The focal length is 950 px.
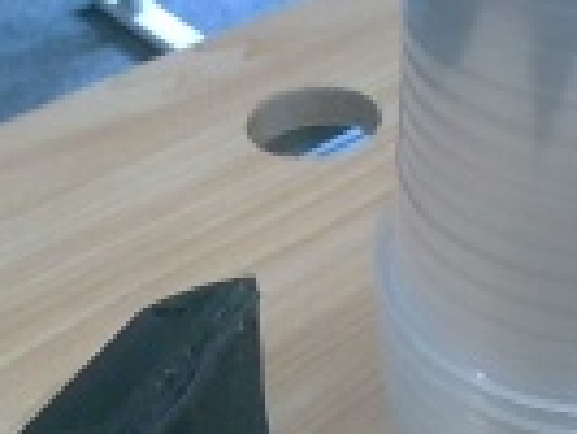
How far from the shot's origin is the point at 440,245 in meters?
0.129

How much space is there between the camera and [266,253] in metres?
0.307

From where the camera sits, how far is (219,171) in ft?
1.141

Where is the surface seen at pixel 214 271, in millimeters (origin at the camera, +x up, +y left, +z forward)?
(-17, 21, 304)

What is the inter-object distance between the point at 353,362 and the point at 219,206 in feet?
0.294

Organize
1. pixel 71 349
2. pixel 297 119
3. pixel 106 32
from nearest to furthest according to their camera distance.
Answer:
pixel 71 349 → pixel 297 119 → pixel 106 32

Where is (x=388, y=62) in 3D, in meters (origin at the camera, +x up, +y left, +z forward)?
(0.063, -0.043, 0.397)

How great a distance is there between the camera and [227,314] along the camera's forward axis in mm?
97

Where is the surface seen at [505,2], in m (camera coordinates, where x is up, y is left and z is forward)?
(0.024, -0.025, 0.107)

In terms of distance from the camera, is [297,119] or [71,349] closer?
[71,349]

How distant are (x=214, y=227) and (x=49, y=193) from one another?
0.208 feet

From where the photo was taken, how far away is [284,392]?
0.847 ft

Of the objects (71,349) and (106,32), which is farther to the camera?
(106,32)

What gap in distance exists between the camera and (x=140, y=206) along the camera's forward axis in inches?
13.23

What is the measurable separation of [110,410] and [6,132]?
321mm

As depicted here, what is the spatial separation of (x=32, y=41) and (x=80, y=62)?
0.450ft

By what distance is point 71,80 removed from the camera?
5.636 ft

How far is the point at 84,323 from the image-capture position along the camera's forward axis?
292mm

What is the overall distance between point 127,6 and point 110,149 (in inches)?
57.46

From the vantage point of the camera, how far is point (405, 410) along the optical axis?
0.503 ft

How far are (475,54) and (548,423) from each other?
53 mm

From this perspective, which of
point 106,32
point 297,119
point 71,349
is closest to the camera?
point 71,349
